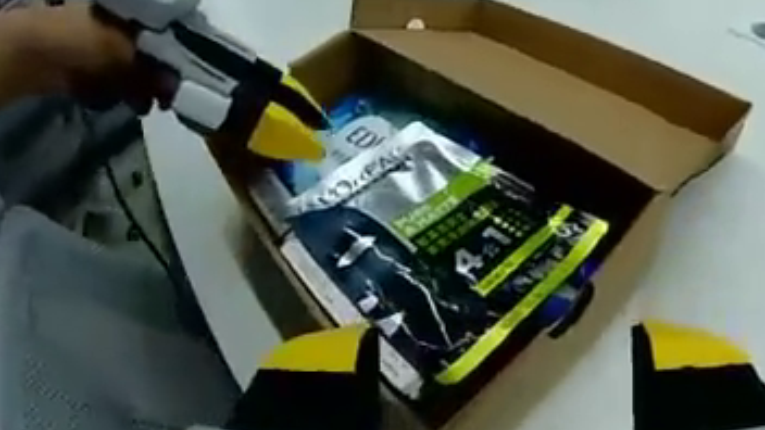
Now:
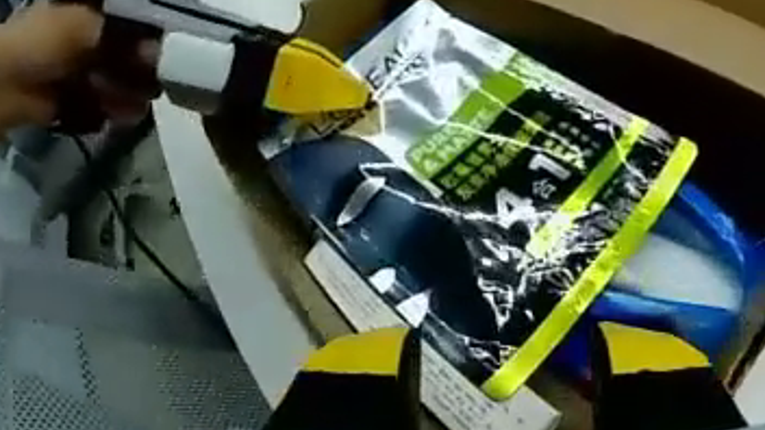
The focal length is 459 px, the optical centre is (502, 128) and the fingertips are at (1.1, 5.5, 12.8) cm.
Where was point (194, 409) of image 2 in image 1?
[171, 381]
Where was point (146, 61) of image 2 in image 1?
[165, 88]
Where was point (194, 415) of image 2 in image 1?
[171, 386]
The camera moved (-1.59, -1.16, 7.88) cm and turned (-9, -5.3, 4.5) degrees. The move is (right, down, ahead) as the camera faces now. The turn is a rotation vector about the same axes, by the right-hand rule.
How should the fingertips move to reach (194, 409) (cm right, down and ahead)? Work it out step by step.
In image 1: (171, 381)
Lens distortion: large, but it mostly cancels out here
Without the rotation = (171, 381) rotated by (9, 5.3, -4.5) degrees = (267, 303)
Parallax in y = 303 - 409 = -106 px
Pixels from centre = 303 - 128 = 175 px
Depth = (focal length · move down - pixels from centre · move ahead) / parallax = (459 · (-1.16) - 175 · 7.88) / (-106) = (-532.44 - 1379) / (-106) = -1911.44 / (-106) = 18.0 cm
Right of the camera ≈ -17.6 cm
Down from the camera ≈ 16.1 cm
From the fingertips = (right, down, depth) - fingertips = (-17.6, 16.1, 18.0) - (1.1, 5.5, 12.8) = (-18.7, 10.6, 5.2) cm
Between the fingers? no
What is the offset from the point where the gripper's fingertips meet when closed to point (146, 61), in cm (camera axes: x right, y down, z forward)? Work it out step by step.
In image 1: (165, 88)
Lens distortion: too large to triangulate
Depth ≈ 15.0 cm
Right of the camera ≈ -15.1 cm
Down from the camera ≈ -2.8 cm
From the fingertips = (right, down, depth) - fingertips = (-15.1, -2.8, 15.0) - (1.1, 5.5, 12.8) = (-16.2, -8.3, 2.2) cm
Between the fingers? no
